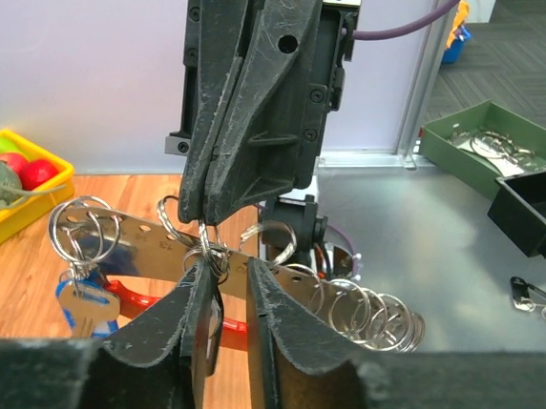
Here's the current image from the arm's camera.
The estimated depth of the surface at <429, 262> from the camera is 674 millimeters.
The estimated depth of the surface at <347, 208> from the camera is 764 millimeters.
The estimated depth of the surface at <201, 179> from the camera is 134 millimeters.
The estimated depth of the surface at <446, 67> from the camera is 3115 millimeters.
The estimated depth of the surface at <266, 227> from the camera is 545 millimeters.
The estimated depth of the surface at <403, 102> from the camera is 814 millimeters.
